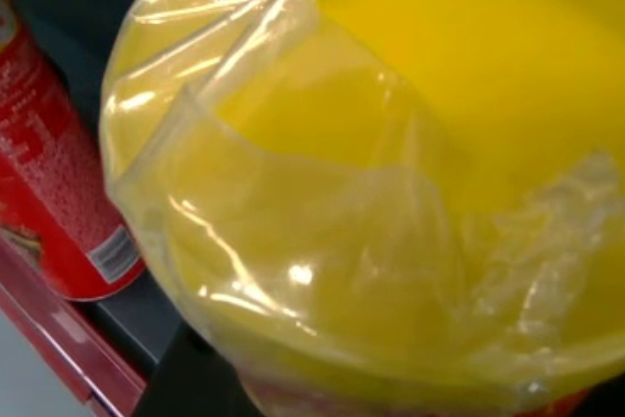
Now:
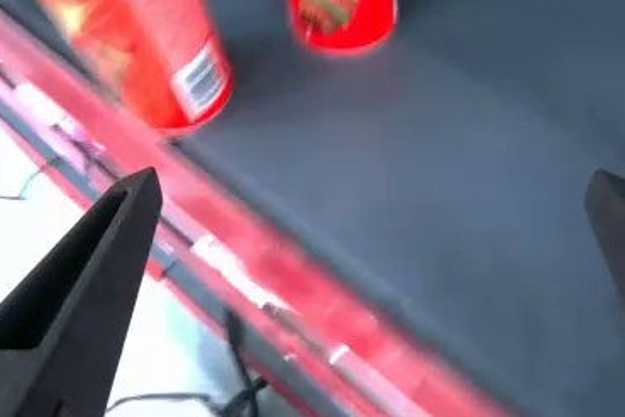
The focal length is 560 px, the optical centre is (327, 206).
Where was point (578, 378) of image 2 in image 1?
out of view
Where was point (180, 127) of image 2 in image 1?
[90, 297]
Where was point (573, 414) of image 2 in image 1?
out of view
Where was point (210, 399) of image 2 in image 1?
out of view
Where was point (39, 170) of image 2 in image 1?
out of view
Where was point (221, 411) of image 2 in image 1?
out of view
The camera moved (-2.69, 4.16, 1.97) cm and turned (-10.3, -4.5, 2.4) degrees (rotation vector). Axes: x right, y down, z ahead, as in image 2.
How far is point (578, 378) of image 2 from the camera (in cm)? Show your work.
Match in image 1: out of view, so can't triangulate
Depth by eye: about 22.8 cm
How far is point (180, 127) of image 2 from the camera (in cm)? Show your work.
Match in image 1: (90, 297)
Lens distortion: small
Without the rotation = (90, 297) rotated by (10.3, 4.5, -2.4) degrees = (145, 203)
Shift in y = 203 - 127 = 76 px
Pixels from centre = 203 - 206 = -3 px
Depth = (focal length * move down - pixels from centre * move ahead) / shift = (560 * 4.16 - (-3) * 1.97) / 76 = (2329.6 - (-5.91)) / 76 = 2335.51 / 76 = 30.7 cm
